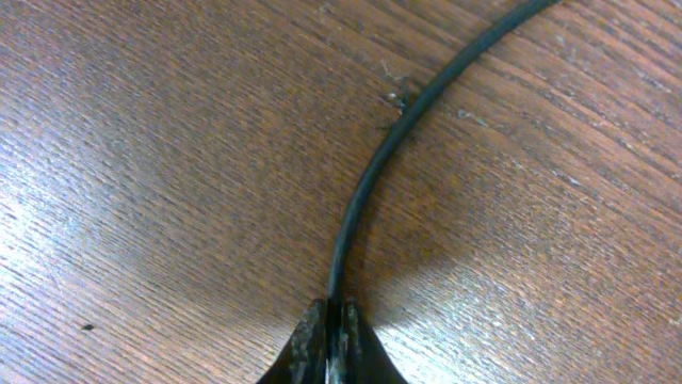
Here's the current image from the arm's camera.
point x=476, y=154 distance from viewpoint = 9.1 cm
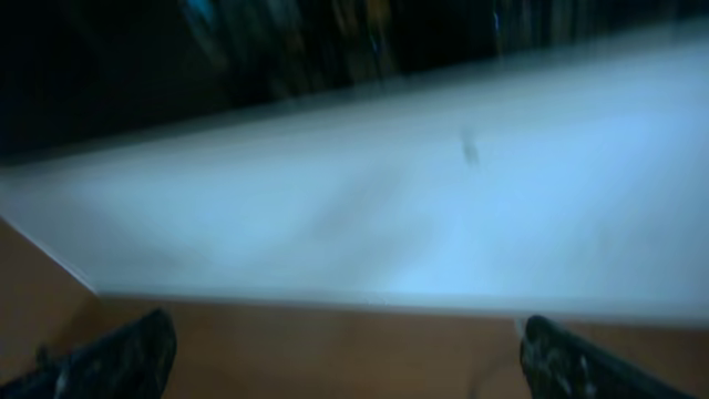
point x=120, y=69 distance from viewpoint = 145.5 cm
